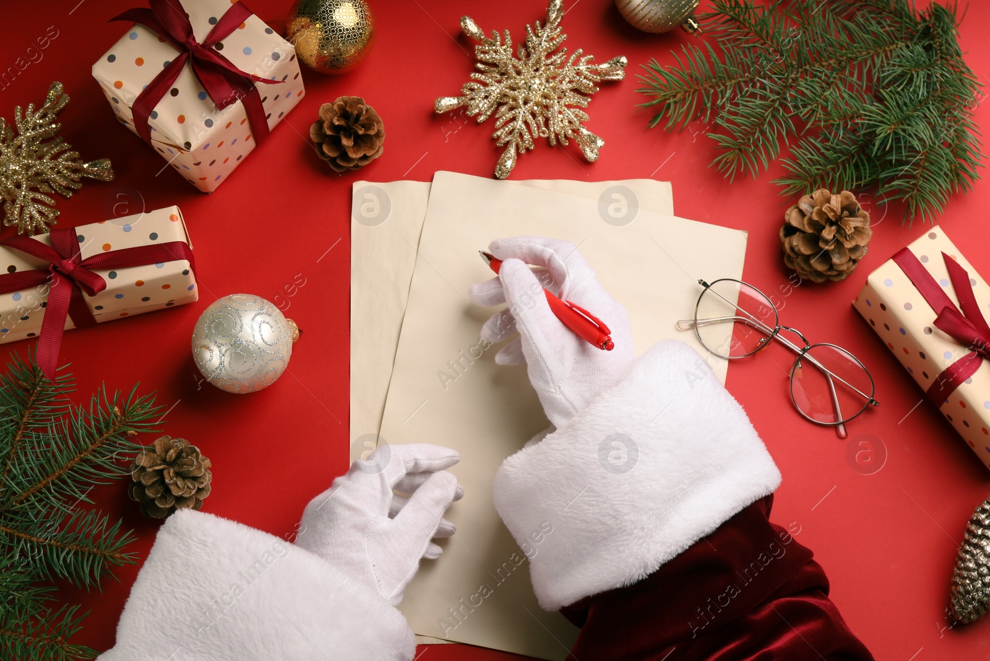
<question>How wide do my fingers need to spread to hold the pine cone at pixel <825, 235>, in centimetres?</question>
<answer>~6.7 cm</answer>
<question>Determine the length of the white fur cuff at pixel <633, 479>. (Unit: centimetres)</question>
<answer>~16.4 cm</answer>
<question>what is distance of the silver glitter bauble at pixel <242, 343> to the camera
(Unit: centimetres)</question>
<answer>~59.2 cm</answer>
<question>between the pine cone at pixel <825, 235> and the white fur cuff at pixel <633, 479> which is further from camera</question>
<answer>The pine cone</answer>
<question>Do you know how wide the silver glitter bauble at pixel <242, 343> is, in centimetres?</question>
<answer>~7.2 cm</answer>
